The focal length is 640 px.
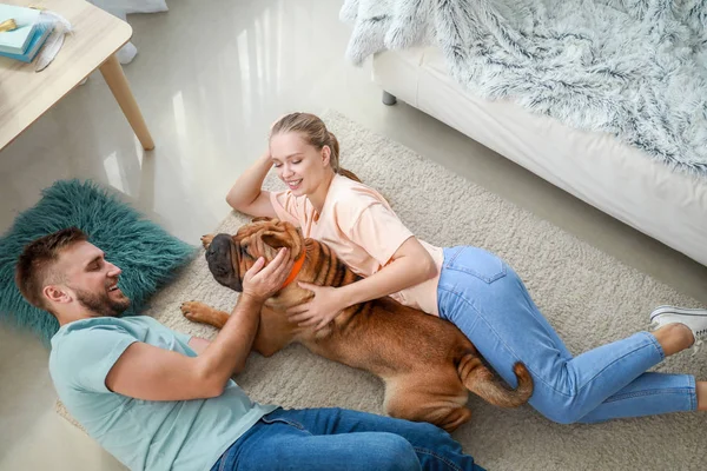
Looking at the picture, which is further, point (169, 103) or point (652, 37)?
point (169, 103)

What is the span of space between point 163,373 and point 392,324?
25.3 inches

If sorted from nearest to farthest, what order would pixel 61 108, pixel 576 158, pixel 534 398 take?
1. pixel 534 398
2. pixel 576 158
3. pixel 61 108

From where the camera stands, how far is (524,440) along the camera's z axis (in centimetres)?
198

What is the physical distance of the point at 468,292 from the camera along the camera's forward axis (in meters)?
1.84

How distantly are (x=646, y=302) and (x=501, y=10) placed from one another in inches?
46.1

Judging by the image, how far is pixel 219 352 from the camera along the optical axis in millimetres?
1753

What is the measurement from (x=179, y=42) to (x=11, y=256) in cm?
129

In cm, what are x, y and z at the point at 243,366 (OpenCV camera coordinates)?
(-36, 43, 208)

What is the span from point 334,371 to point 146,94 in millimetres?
1530

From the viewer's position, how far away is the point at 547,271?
231 cm

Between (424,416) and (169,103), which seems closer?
(424,416)

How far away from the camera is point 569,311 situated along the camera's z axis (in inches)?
87.7

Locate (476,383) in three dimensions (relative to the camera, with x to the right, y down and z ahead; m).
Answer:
(0.35, 0.41, 1.79)

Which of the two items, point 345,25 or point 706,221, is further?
point 345,25

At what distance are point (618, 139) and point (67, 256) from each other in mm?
1737

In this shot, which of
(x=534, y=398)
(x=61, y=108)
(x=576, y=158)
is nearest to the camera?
(x=534, y=398)

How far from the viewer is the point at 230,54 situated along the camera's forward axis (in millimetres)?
2961

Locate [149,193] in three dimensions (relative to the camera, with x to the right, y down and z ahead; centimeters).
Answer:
(-80, -16, 251)

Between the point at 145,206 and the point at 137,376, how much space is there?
3.42 ft

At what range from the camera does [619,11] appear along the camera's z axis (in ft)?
8.03

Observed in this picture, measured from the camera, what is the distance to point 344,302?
6.08ft

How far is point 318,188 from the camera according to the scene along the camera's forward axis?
1939 mm
